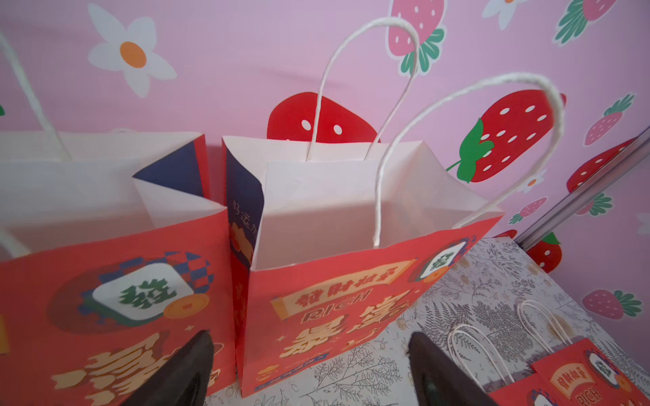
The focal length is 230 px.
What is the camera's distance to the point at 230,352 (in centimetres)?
22.0

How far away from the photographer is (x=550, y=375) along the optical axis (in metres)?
0.380

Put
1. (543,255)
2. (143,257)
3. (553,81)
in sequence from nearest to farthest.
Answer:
(143,257), (553,81), (543,255)

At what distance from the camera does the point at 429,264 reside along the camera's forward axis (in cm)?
18.4

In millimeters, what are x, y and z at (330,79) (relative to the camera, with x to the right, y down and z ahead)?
(14, -130, 239)

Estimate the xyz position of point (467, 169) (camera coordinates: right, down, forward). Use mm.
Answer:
(276, -70, 415)

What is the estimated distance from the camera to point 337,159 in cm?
20.1

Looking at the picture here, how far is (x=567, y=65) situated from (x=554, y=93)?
0.038m

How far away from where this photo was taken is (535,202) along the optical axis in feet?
1.880

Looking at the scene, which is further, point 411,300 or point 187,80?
point 411,300

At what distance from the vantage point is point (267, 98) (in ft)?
0.770

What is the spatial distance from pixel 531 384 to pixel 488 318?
0.101 metres

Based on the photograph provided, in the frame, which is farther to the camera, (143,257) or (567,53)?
(567,53)

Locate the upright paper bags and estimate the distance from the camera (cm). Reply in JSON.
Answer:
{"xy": [334, 309], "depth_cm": 16.6}

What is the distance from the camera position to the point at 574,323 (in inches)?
18.91

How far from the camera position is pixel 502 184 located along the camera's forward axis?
483 mm

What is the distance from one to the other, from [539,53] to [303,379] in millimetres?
503

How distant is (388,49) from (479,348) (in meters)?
0.456
